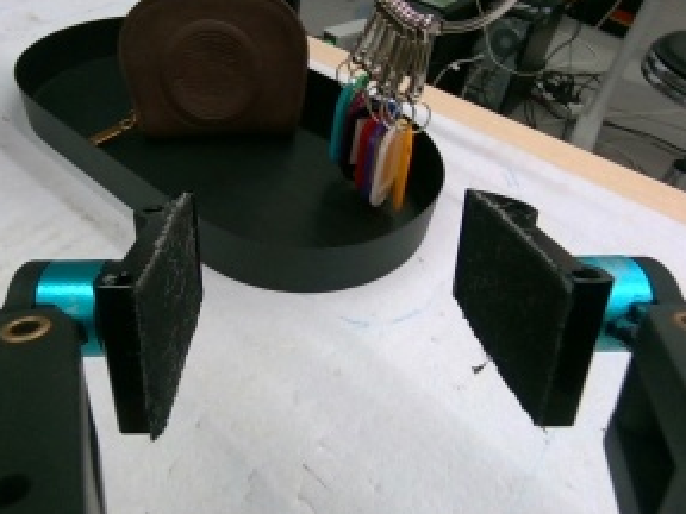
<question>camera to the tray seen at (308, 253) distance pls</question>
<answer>8.9 in</answer>
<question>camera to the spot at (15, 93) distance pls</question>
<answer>13.3 in</answer>
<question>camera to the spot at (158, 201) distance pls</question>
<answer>9.7 in</answer>
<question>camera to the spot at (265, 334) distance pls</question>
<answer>8.8 in</answer>
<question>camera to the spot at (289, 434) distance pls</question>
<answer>7.6 in</answer>
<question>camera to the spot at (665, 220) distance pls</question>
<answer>12.9 in</answer>
